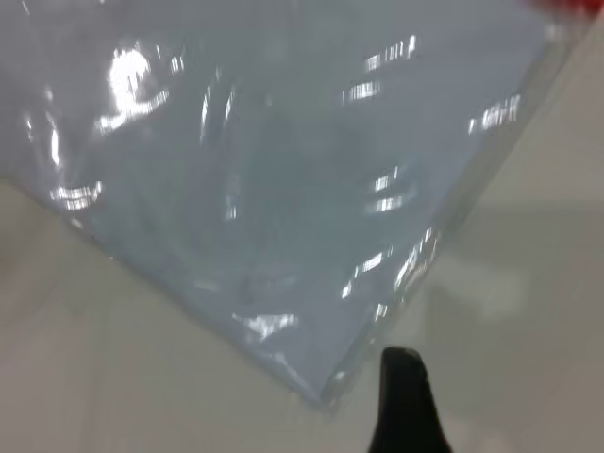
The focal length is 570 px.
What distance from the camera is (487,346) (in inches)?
11.03

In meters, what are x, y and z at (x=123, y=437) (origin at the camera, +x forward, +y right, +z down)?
(0.320, -0.096, 0.114)

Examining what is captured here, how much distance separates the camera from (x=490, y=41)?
0.919 feet

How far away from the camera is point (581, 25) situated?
27.2 centimetres

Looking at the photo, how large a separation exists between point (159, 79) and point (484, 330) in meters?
0.21

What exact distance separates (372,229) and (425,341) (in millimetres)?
61

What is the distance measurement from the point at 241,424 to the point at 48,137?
19.5cm

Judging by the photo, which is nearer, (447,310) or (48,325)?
(447,310)

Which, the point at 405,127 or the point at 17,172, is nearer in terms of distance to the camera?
the point at 405,127

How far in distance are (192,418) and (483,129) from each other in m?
0.21

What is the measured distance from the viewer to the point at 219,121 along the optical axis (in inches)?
12.20

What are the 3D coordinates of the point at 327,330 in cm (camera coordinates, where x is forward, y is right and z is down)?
(29.7, 1.6, 5.2)

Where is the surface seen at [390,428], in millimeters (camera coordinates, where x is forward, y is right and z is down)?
(93, 15, 32)

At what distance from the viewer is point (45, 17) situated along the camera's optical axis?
0.33 meters

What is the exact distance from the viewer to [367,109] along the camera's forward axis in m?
0.29

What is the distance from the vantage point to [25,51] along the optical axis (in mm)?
336

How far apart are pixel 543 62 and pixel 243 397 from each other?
0.737 feet

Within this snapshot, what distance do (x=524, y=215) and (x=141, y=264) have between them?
0.20 m

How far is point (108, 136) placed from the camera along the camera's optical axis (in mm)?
324

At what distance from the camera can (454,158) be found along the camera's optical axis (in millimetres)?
284
